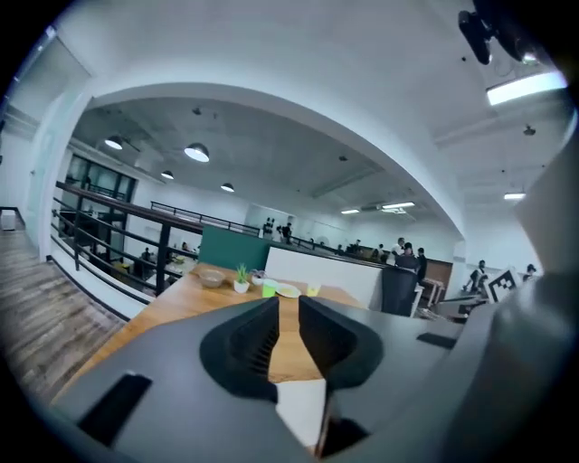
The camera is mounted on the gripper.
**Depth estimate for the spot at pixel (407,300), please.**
101.4 centimetres.

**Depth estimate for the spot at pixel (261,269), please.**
86.8 centimetres.

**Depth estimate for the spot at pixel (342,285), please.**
100.5 centimetres.

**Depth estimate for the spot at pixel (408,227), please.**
391.7 centimetres.

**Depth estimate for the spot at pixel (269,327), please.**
8.7 centimetres.

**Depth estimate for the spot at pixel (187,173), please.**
410.0 centimetres.

